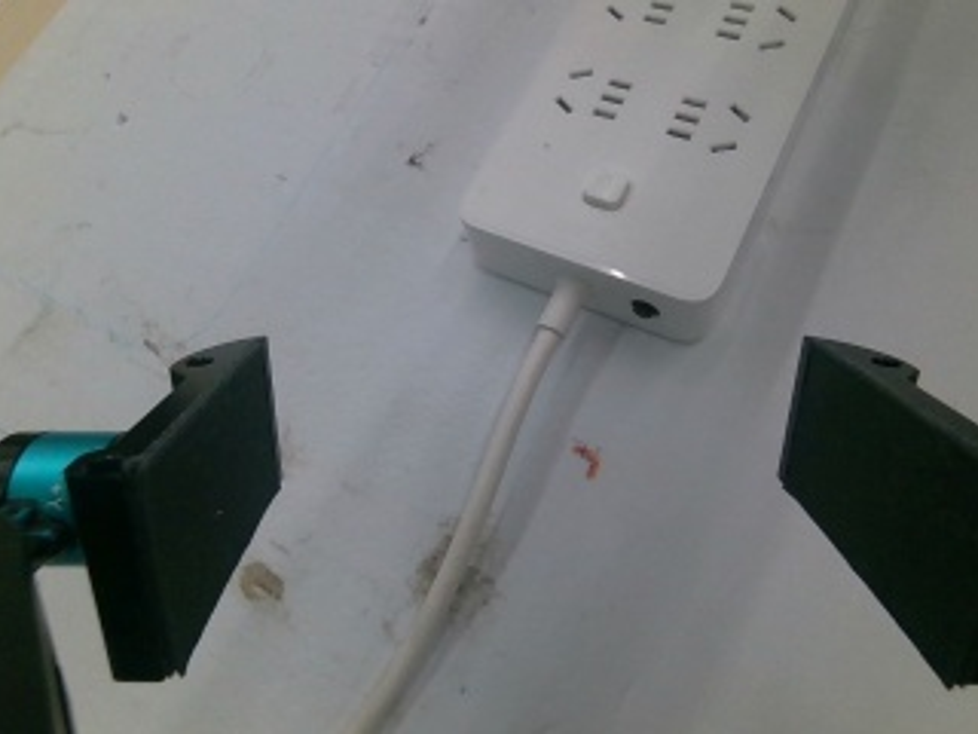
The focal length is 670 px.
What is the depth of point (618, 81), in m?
0.22
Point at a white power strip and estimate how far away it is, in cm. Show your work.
Location: (640, 151)
Edges: (538, 77), (769, 181)
Size in the image = √((769 − 538)² + (181 − 77)²) = 253 px
Actual size ≈ 8.4 cm
Depth = focal length × actual size / size in the image = 670 × 8.4 / 253 = 22.2 cm
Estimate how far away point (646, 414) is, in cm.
20.7
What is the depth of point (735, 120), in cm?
20.4
